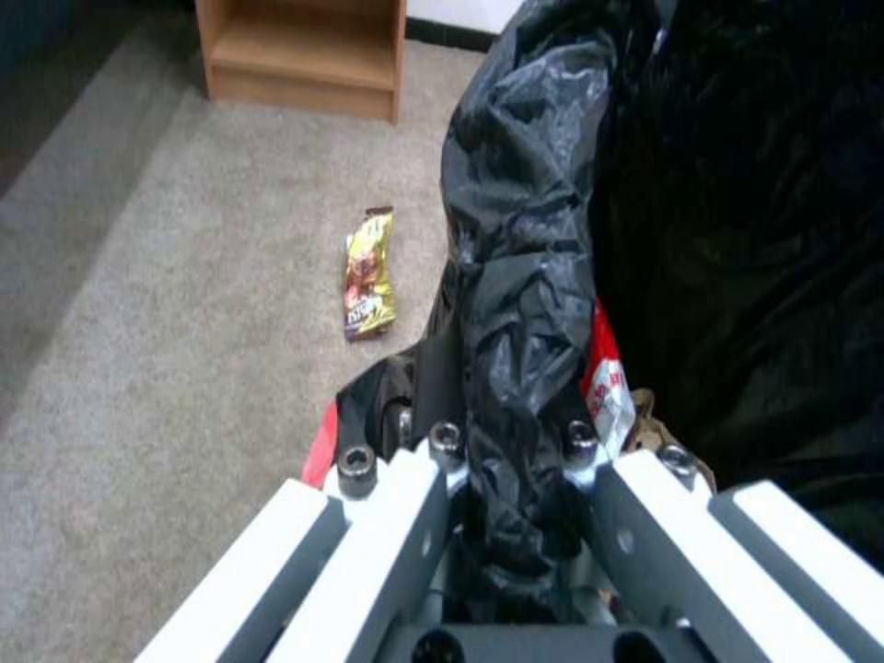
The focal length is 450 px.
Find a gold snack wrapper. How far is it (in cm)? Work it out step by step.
Location: (369, 311)
Endpoints: (367, 209), (369, 335)
Span in pixels = sqrt((369 - 367)^2 + (335 - 209)^2) = 126 px
Physical span ≈ 18.9 cm
Distance from the camera = focal length * physical span / span in pixels = 450 * 18.9 / 126 = 67.5 cm
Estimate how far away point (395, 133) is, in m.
0.950
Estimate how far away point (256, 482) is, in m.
0.496
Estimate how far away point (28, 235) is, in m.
0.623
